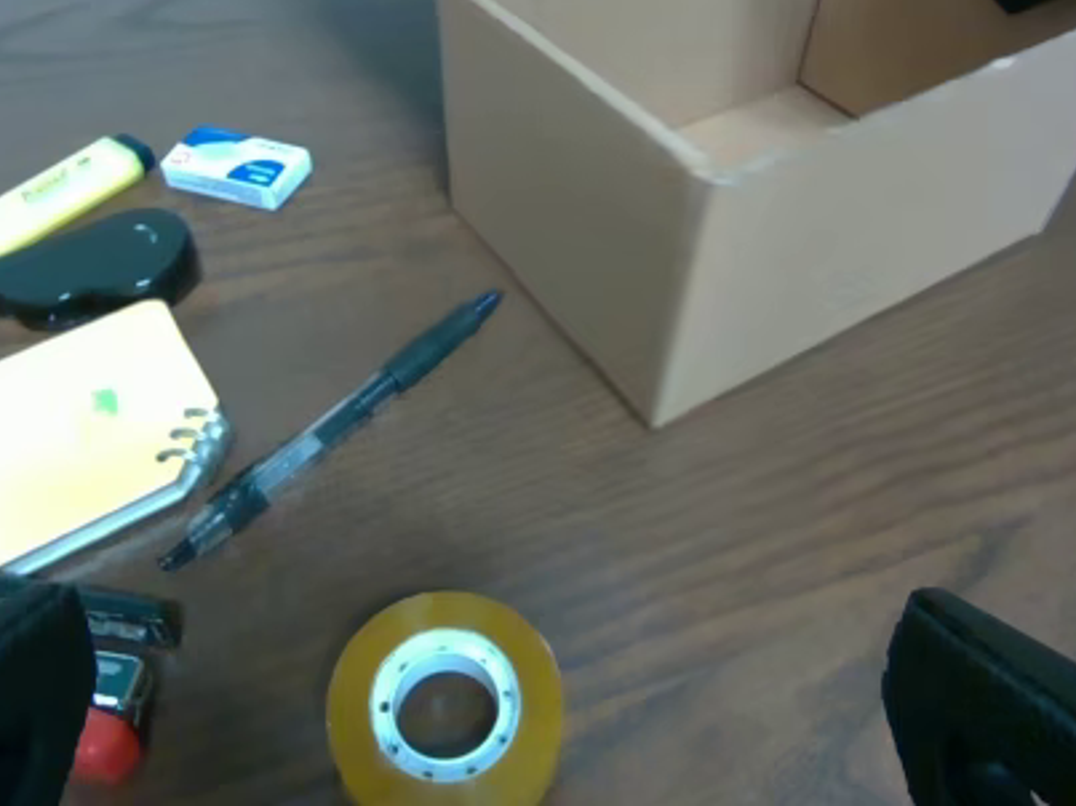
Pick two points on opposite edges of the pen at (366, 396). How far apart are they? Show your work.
True size ≈ 14.3 cm
Edge pixels: (161, 567), (491, 292)
Size in the image = √((491 - 161)² + (567 - 292)²) = 430 px
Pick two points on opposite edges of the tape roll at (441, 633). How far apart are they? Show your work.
True size ≈ 5.4 cm
Edge pixels: (329, 699), (562, 699)
Size in the image = 562 - 329 = 233 px
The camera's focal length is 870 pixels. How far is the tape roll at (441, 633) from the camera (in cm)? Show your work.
Depth = focal length · true size / size in the image = 870 · 5.4 / 233 = 20.2 cm
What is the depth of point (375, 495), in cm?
26.2
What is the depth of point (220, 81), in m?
0.430
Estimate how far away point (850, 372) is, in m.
0.293
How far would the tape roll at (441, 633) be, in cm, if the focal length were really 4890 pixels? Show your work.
Depth = focal length · true size / size in the image = 4890 · 5.4 / 233 = 113.3 cm
